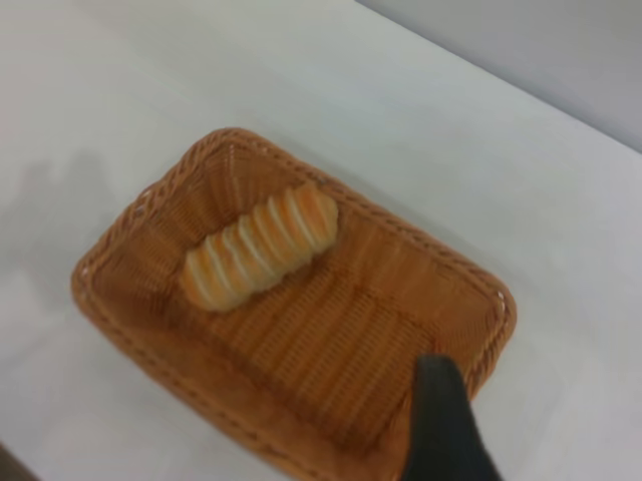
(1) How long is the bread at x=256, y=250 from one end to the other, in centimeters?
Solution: roughly 14.5 centimeters
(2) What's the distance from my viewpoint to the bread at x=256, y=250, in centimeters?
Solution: roughly 48.4 centimeters
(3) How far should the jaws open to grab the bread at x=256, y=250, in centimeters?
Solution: roughly 6.3 centimeters
